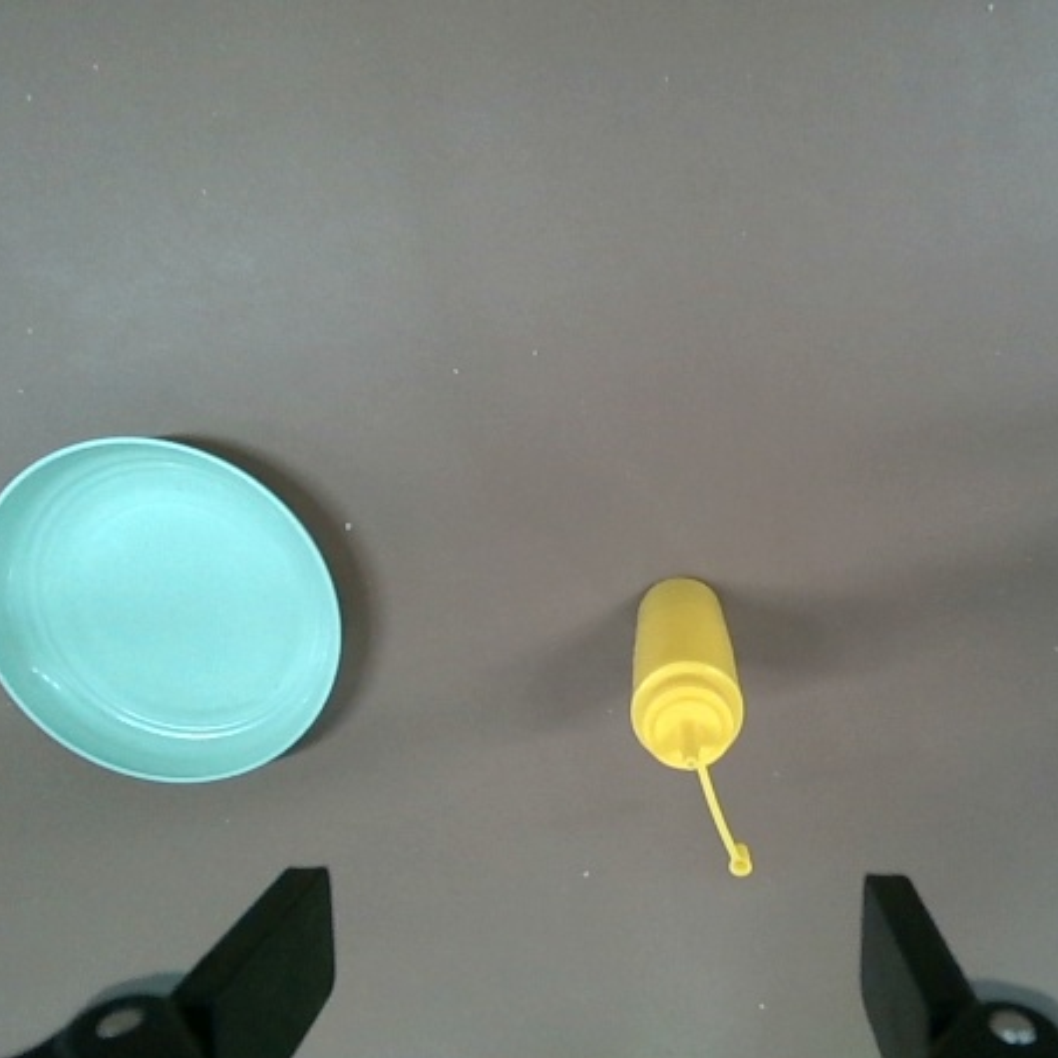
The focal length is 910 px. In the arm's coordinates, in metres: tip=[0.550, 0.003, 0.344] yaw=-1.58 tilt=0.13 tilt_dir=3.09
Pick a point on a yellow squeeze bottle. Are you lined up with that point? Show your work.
Yellow squeeze bottle: pixel (687, 694)
Spot straight below the gripper: (640, 519)
Error right in the picture: about 0.020 m
Error up in the picture: about -0.046 m
Picture right, in the arm's axes = (cos(yaw), sin(yaw)) = (cos(-1.58), sin(-1.58)) = (-0.009, -1.000)
Picture up, in the arm's axes = (-sin(yaw), cos(yaw)) = (1.000, -0.009)
Move = error right * picture right + error up * picture up = 0.020 * (-0.009, -1.000) + (-0.046) * (1.000, -0.009) = (-0.046, -0.020) m
Target = tip + move = (0.550, 0.003) + (-0.046, -0.020) = (0.504, -0.017) m
Length of the move = sqrt((-0.046)^2 + (-0.020)^2) = 0.050 m
Lined up (within 0.02 m)? 0.050 >= 0.02, so no
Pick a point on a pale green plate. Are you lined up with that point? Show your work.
Pale green plate: pixel (157, 617)
Spot straight below the gripper: (640, 519)
Error right in the picture: about -0.274 m
Error up in the picture: about -0.051 m
Picture right, in the arm's axes = (cos(yaw), sin(yaw)) = (cos(-1.58), sin(-1.58)) = (-0.009, -1.000)
Picture up, in the arm's axes = (-sin(yaw), cos(yaw)) = (1.000, -0.009)
Move = error right * picture right + error up * picture up = -0.274 * (-0.009, -1.000) + (-0.051) * (1.000, -0.009) = (-0.049, 0.274) m
Target = tip + move = (0.550, 0.003) + (-0.049, 0.274) = (0.501, 0.277) m
Length of the move = sqrt((-0.049)^2 + 0.274^2) = 0.278 m
Lined up (within 0.02 m)? 0.278 >= 0.02, so no
